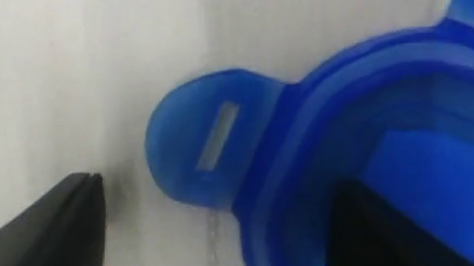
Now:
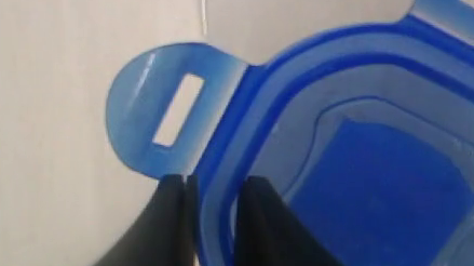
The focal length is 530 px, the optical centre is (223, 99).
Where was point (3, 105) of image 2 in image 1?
out of view
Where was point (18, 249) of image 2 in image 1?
out of view
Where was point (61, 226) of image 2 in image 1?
out of view
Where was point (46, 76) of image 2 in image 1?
out of view
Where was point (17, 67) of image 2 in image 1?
out of view
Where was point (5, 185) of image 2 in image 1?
out of view
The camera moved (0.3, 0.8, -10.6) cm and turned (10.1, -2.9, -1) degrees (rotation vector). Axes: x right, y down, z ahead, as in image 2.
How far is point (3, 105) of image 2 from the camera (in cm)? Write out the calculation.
Match in image 1: out of view, so can't triangulate
Depth: about 23.5 cm
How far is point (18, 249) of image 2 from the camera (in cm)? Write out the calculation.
Match in image 1: out of view, so can't triangulate
Depth: about 24.5 cm
